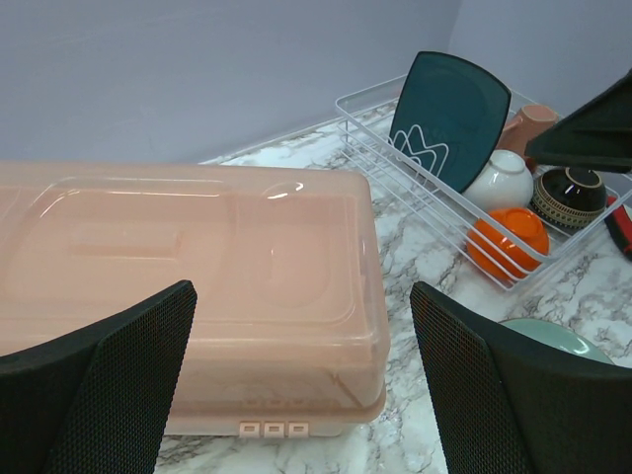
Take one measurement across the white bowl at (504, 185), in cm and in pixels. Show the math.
Physical size ~ 8.9 cm
Edge pixels: (483, 170), (528, 203)
Size in the image = sqrt((528 - 483)**2 + (203 - 170)**2) = 56 px
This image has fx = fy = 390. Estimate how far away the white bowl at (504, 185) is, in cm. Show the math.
Distance = focal length * physical size / size in the image = 390 * 8.9 / 56 = 62.0 cm
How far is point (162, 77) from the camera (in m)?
0.563
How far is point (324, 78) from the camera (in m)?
0.731
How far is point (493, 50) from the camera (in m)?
0.787
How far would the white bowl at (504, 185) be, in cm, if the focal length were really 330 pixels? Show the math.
Distance = focal length * physical size / size in the image = 330 * 8.9 / 56 = 52.4 cm
